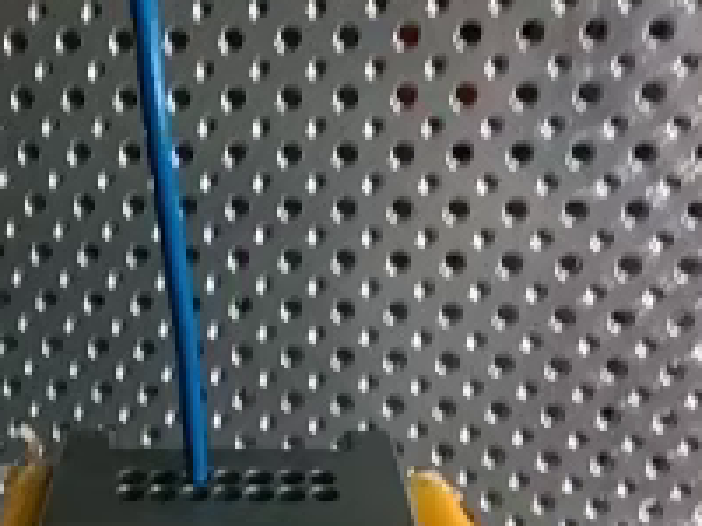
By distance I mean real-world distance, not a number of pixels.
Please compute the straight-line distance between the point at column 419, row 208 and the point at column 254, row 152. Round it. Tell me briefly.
6 cm
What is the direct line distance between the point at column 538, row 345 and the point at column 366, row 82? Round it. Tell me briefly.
Around 12 cm, point to point.
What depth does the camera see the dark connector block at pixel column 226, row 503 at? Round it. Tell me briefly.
That's 11 cm.
